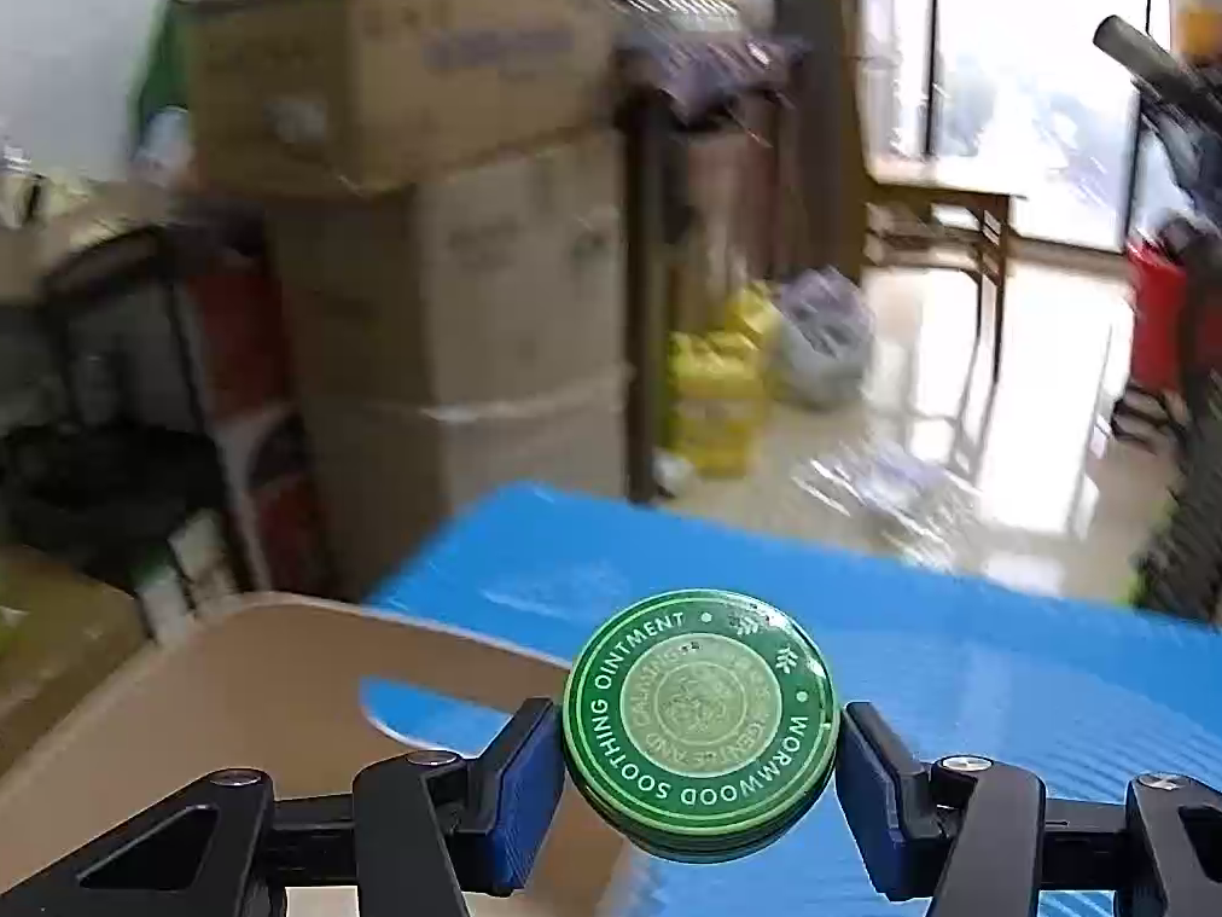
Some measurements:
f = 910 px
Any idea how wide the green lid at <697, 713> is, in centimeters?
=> 3.8
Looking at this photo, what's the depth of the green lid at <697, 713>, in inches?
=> 4.8
